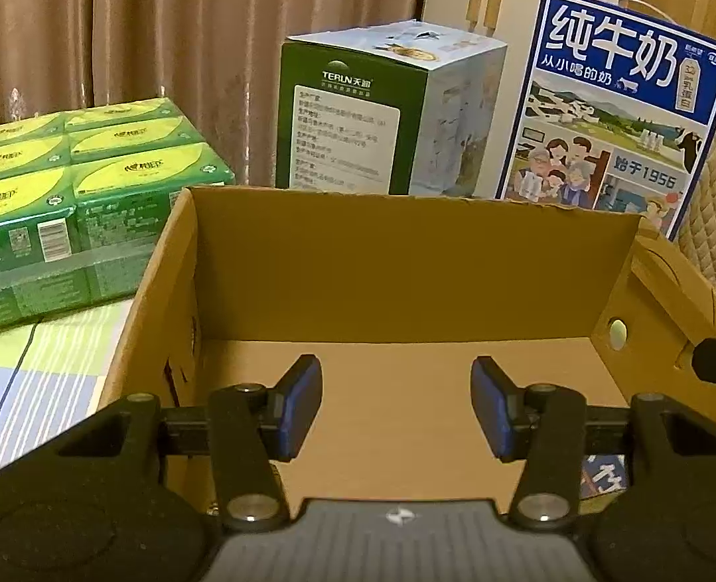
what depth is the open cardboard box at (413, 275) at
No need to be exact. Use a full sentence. The estimated depth of the open cardboard box at (413, 275) from the camera is 34 centimetres.
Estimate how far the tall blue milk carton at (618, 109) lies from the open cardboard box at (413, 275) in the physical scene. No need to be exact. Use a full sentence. The real-world distance between the open cardboard box at (413, 275) and the tall blue milk carton at (618, 109) is approximately 32 centimetres.
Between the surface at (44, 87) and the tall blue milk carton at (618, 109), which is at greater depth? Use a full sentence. Checking the surface at (44, 87) against the tall blue milk carton at (618, 109), the farther from the camera turns out to be the surface at (44, 87).
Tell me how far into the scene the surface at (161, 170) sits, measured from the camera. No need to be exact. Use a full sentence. In camera coordinates, the surface at (161, 170) has a depth of 37 centimetres.
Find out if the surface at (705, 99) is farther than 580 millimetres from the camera No
